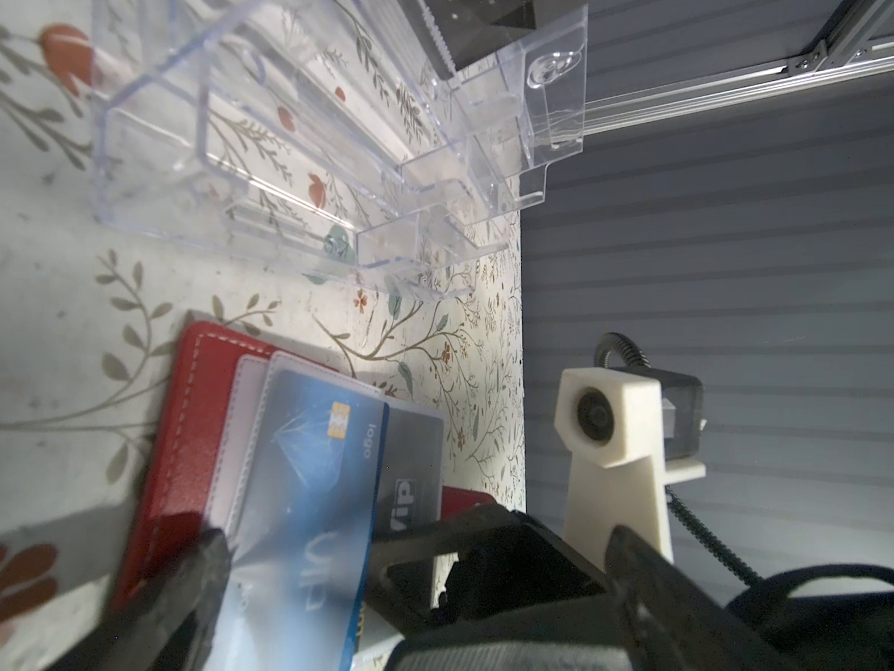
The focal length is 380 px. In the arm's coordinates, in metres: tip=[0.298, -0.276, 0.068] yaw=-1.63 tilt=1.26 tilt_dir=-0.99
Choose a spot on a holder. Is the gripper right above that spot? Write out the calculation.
Holder: pixel (181, 414)
Where the gripper would land: (294, 526)
Error right in the picture ≈ -0.031 m
Error up in the picture ≈ 0.031 m
Picture right, in the arm's axes = (cos(yaw), sin(yaw)) = (cos(-1.63), sin(-1.63)) = (-0.059, -0.998)
Picture up, in the arm's axes = (-sin(yaw), cos(yaw)) = (0.998, -0.059)
Move = error right · picture right + error up · picture up = -0.031 · (-0.059, -0.998) + 0.031 · (0.998, -0.059) = (0.033, 0.029) m
Target = tip + move = (0.298, -0.276) + (0.033, 0.029) = (0.331, -0.247) m
Distance to move = √(0.033² + 0.029²) = 0.044 m
Lined up (within 0.02 m)? 0.044 ≥ 0.02, so no
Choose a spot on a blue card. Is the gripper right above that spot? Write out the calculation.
Blue card: pixel (306, 478)
Where the gripper would land: (294, 526)
Error right in the picture ≈ 0.004 m
Error up in the picture ≈ 0.011 m
Picture right, in the arm's axes = (cos(yaw), sin(yaw)) = (cos(-1.63), sin(-1.63)) = (-0.059, -0.998)
Picture up, in the arm's axes = (-sin(yaw), cos(yaw)) = (0.998, -0.059)
Move = error right · picture right + error up · picture up = 0.004 · (-0.059, -0.998) + 0.011 · (0.998, -0.059) = (0.011, -0.005) m
Target = tip + move = (0.298, -0.276) + (0.011, -0.005) = (0.309, -0.281) m
Distance to move = √(0.011² + (-0.005)²) = 0.012 m
Lined up (within 0.02 m)? 0.012 < 0.02, so yes
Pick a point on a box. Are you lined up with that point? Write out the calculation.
Box: pixel (145, 160)
Where the gripper would land: (294, 526)
Error right in the picture ≈ -0.040 m
Error up in the picture ≈ 0.086 m
Picture right, in the arm's axes = (cos(yaw), sin(yaw)) = (cos(-1.63), sin(-1.63)) = (-0.059, -0.998)
Picture up, in the arm's axes = (-sin(yaw), cos(yaw)) = (0.998, -0.059)
Move = error right · picture right + error up · picture up = -0.040 · (-0.059, -0.998) + 0.086 · (0.998, -0.059) = (0.088, 0.035) m
Target = tip + move = (0.298, -0.276) + (0.088, 0.035) = (0.386, -0.241) m
Distance to move = √(0.088² + 0.035²) = 0.095 m
Lined up (within 0.02 m)? 0.095 ≥ 0.02, so no
